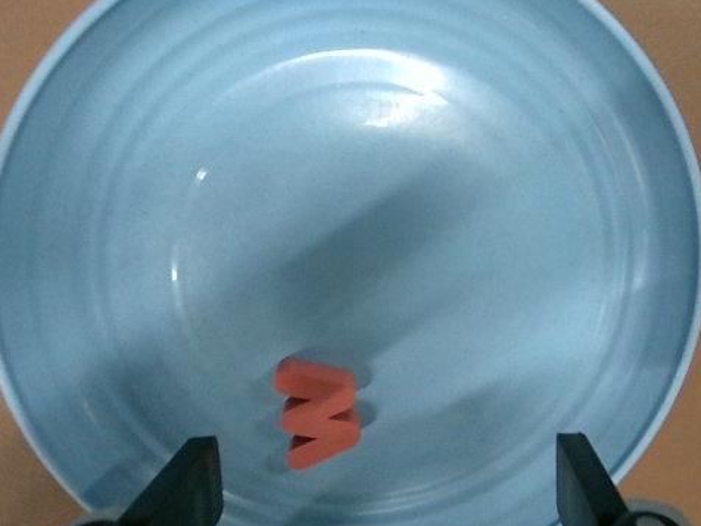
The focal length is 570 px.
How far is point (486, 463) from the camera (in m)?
0.190
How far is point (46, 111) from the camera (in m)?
0.137
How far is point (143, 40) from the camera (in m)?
0.144
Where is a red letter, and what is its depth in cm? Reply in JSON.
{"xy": [318, 413], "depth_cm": 17.7}
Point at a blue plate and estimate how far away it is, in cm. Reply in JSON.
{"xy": [395, 143], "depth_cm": 16.8}
